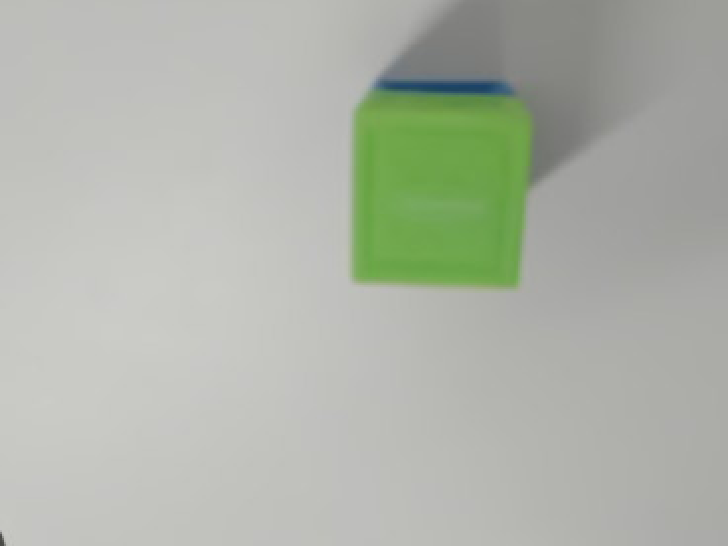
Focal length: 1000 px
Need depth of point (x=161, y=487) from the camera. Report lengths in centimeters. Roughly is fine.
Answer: about 46 cm
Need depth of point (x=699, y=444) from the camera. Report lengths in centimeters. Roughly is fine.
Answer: about 43 cm
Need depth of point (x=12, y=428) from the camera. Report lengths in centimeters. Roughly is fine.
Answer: about 45 cm
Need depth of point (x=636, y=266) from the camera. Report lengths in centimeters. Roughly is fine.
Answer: about 41 cm
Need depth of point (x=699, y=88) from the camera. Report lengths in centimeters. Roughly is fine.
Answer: about 39 cm
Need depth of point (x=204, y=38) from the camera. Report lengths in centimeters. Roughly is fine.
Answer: about 40 cm
